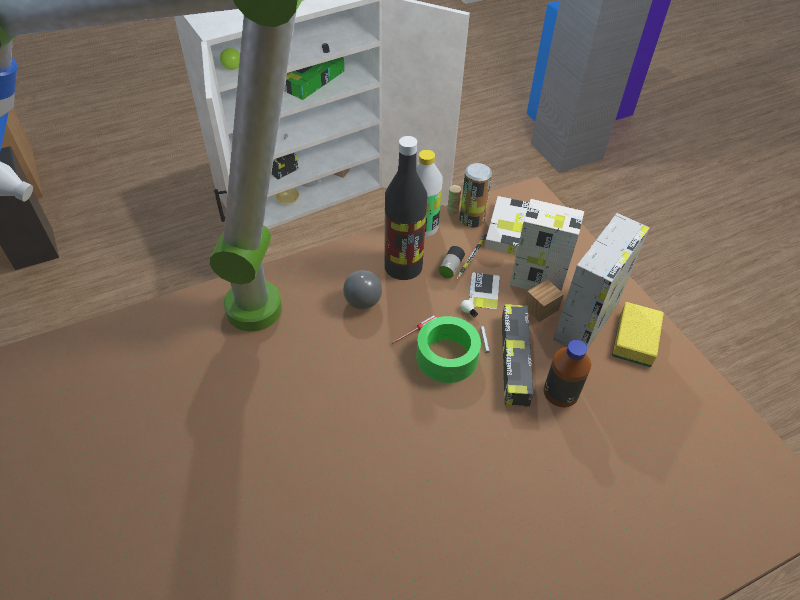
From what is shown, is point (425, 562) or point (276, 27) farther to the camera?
point (425, 562)

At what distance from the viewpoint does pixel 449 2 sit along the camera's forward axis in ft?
11.45

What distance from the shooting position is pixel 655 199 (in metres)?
2.55

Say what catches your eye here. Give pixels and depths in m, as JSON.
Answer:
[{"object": "bottle", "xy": [405, 216], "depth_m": 1.209}]

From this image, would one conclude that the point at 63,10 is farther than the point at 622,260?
No

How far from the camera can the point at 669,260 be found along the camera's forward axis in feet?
7.71

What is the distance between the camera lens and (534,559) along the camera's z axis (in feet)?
3.26

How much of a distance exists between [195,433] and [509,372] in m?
0.53

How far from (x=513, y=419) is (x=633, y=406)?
20.9 centimetres

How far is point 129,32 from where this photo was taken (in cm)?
323.3

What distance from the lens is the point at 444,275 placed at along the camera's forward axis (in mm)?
1339

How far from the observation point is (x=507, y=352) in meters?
1.18

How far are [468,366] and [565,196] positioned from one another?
155.3 centimetres

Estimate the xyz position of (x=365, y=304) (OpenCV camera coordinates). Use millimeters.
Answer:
(-63, 8, 1249)

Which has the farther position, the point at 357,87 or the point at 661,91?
the point at 661,91

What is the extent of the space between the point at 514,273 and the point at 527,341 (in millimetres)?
164

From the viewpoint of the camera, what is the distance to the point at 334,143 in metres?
2.47

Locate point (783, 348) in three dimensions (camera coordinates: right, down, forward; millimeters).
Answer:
(1183, 150, 2117)
